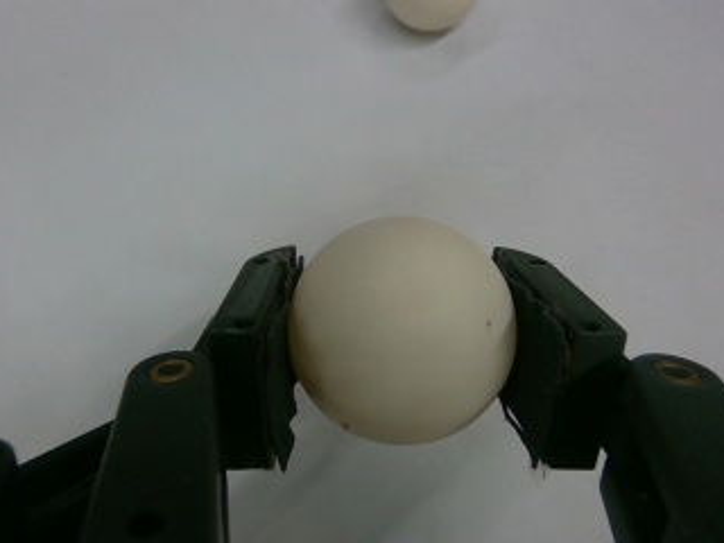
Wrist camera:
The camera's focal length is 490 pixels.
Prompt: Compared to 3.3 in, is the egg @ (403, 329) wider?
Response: no

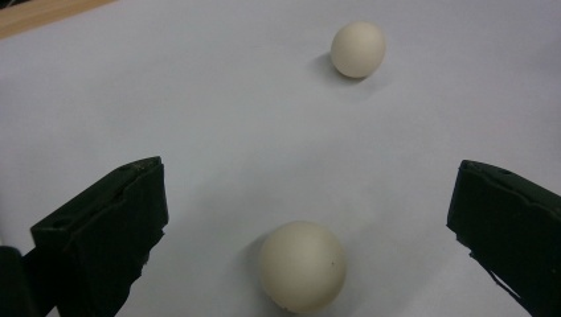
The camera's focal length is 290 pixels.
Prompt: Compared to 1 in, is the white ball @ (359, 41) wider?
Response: yes

